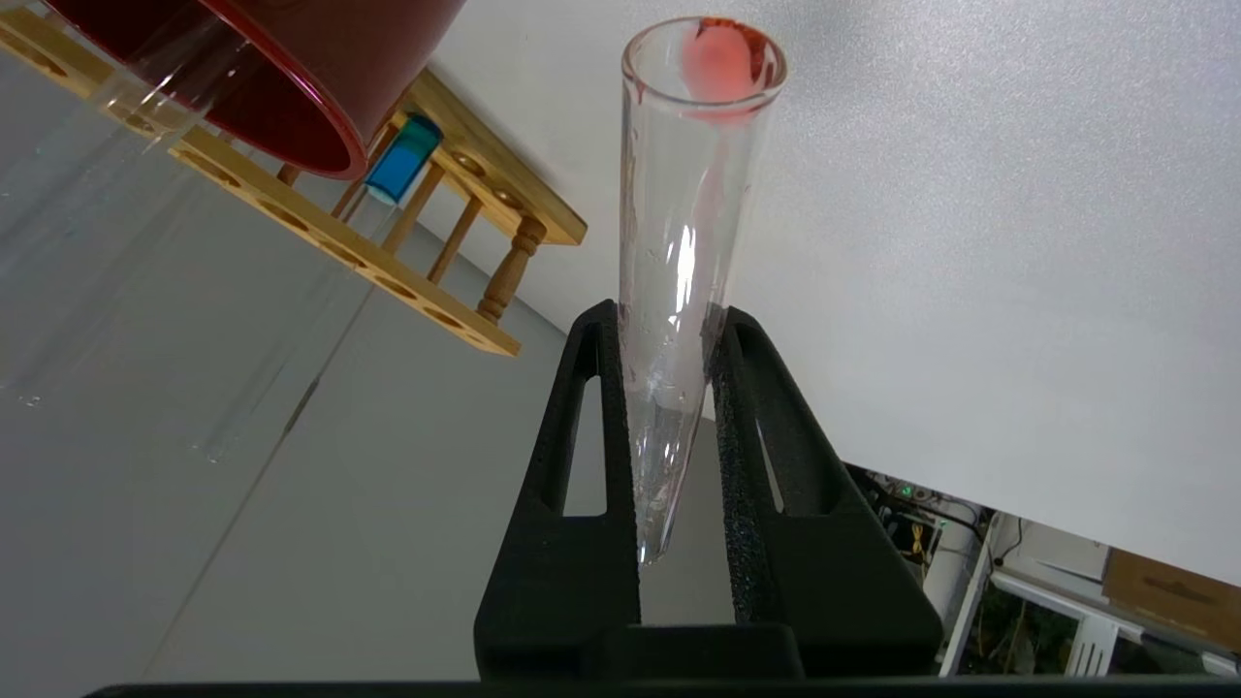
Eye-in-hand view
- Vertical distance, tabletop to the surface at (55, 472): 27.3 cm
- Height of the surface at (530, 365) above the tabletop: 4.7 cm
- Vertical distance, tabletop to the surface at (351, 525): 24.9 cm
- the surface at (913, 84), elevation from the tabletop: 0.0 cm
